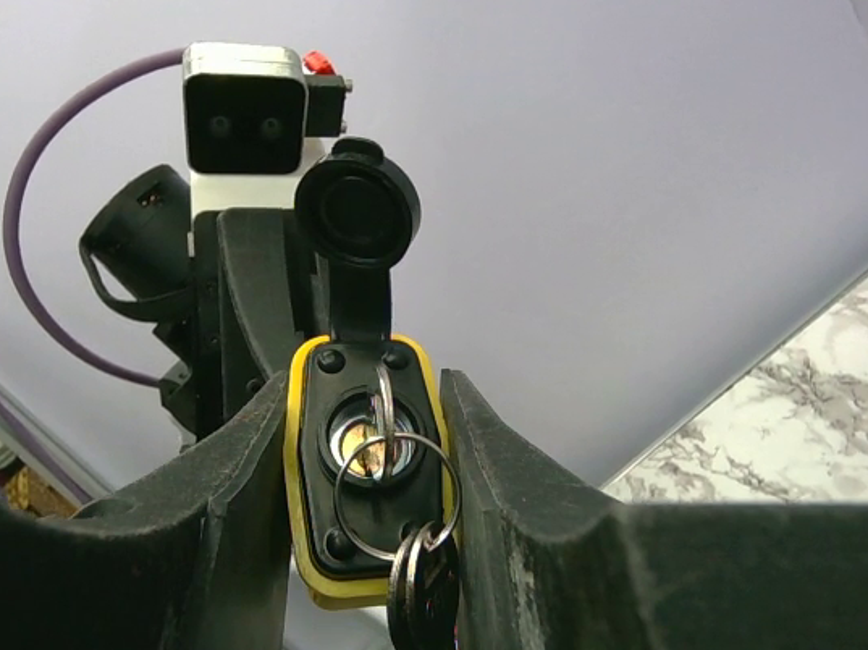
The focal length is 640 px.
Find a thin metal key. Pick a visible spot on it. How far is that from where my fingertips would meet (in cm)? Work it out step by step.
Where the fingertips would meet: pixel (374, 390), depth ~ 14.9 cm
Thin metal key: pixel (419, 626), depth ~ 10.4 cm
Ahead = object depth - fingertip depth = 10.4 - 14.9 = -4.5 cm
Right of the fingertips ~ 0.9 cm
Down from the fingertips ~ 3.3 cm
Total distance = sqrt(ahead**2 + right**2 + down**2) = sqrt((-4.5)**2 + 0.9**2 + 3.3**2) = 5.7 cm
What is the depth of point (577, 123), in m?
0.718
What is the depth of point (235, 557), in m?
0.080
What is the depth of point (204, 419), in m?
0.202
